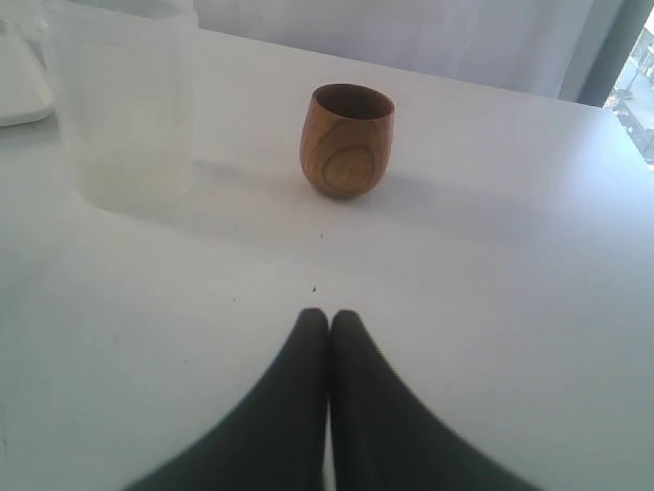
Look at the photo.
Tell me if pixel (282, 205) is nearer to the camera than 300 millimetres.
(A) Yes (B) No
(B)

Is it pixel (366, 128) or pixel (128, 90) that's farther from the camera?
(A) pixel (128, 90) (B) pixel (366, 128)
(B)

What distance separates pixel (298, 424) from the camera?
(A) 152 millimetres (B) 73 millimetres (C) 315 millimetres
(B)

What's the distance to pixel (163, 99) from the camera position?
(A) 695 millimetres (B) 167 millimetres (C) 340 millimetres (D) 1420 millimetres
(C)

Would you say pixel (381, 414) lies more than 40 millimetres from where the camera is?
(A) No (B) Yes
(B)

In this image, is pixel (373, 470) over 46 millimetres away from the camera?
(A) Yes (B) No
(A)

